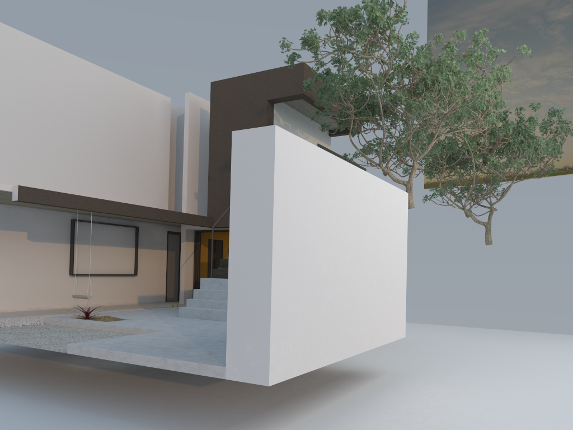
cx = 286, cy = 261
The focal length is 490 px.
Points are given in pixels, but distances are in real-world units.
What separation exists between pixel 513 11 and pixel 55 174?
18810 mm

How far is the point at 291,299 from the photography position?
4.77 m

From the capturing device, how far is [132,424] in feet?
17.3

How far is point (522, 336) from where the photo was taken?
545 inches

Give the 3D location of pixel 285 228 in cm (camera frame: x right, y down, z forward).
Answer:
(-1, -31, 466)

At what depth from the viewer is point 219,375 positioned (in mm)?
4717

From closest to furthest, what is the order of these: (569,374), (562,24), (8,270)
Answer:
(569,374), (8,270), (562,24)

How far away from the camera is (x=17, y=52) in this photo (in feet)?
33.4

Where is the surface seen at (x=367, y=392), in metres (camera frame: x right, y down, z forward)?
(1.13, 1.83, 6.91)

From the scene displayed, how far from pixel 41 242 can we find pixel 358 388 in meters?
7.61

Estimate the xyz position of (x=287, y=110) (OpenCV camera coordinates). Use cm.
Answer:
(2, -390, 1272)

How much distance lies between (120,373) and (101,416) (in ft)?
7.60

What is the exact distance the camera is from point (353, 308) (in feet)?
20.1

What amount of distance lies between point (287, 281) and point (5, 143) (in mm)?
8190

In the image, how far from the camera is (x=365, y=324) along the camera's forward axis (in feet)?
21.3

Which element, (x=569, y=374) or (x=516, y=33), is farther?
(x=516, y=33)

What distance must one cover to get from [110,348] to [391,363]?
541 cm

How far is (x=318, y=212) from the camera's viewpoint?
207 inches

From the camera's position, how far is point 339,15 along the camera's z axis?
25.2ft

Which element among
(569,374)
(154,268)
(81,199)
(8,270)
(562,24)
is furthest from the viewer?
(562,24)

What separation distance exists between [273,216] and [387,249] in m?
3.20

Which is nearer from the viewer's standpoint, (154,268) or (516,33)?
(154,268)

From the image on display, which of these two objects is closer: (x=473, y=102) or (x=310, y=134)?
(x=473, y=102)
